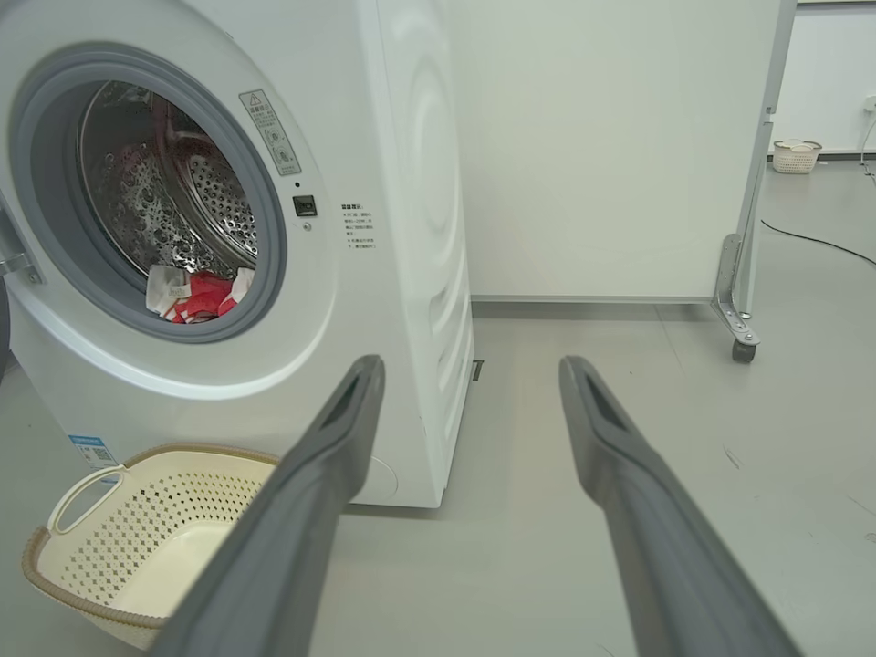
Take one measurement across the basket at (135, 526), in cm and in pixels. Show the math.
True span ≈ 22.4 cm
Edges: (76, 610), (194, 444)
Apparent span = √((194 - 76)² + (610 - 444)²) = 204 px
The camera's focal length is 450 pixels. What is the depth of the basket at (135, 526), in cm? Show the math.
Distance from the camera = focal length × true span / apparent span = 450 × 22.4 / 204 = 49.4 cm
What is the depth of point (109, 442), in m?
0.62
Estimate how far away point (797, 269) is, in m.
1.23
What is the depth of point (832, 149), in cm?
226.1
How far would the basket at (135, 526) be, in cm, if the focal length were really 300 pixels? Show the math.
Distance from the camera = focal length × true span / apparent span = 300 × 22.4 / 204 = 32.9 cm
